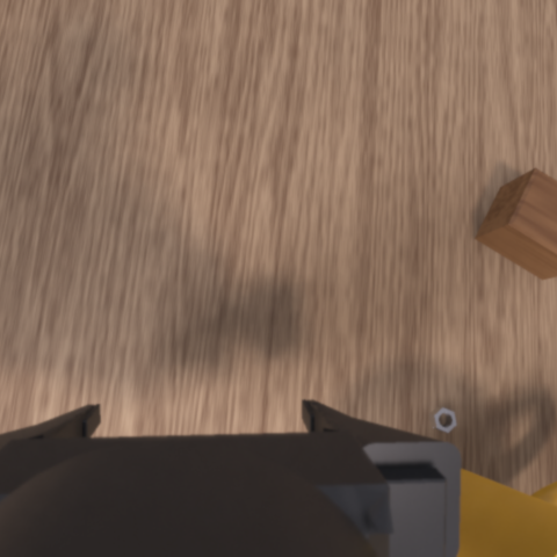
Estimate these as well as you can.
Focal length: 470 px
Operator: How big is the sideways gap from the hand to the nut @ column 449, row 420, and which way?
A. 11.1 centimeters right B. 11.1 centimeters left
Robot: A.
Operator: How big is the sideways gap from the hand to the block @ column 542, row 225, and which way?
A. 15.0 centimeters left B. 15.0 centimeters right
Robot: B.
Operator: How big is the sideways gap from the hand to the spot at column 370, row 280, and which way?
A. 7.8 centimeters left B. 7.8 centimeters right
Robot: B.
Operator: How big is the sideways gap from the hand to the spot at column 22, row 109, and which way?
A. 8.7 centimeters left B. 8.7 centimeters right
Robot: A.
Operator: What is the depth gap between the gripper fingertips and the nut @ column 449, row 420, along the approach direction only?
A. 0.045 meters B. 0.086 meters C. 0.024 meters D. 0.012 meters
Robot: A.
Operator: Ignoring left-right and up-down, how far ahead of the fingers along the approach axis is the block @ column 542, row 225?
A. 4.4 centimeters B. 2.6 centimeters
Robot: A.
